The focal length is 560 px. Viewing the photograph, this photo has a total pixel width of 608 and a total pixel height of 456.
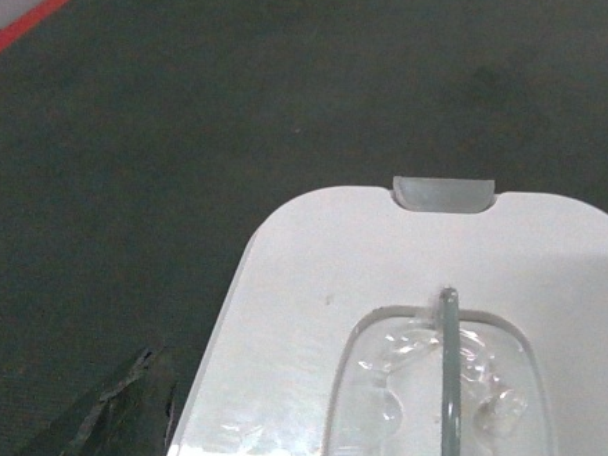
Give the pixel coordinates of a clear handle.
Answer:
(448, 420)

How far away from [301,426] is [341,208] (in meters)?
0.134

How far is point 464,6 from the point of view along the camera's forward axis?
2.103 feet

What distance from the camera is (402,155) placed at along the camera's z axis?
0.429 meters

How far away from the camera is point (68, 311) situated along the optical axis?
342 mm

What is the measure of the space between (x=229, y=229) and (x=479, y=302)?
0.190 m

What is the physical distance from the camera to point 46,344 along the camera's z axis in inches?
12.82

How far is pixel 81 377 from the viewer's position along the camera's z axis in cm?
30.6

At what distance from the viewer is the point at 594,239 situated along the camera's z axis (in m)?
0.269

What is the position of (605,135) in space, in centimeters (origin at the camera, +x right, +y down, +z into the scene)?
(23.7, -7.3, 42.0)

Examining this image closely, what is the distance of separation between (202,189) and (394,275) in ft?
0.640

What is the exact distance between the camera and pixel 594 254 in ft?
0.852

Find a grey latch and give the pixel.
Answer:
(445, 191)

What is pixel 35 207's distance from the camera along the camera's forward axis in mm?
425

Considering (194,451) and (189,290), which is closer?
(194,451)

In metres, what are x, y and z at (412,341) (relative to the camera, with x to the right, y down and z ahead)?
(0.046, 0.049, 0.234)

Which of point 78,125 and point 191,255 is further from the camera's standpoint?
point 78,125

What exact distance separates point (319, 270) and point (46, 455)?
8.54 inches
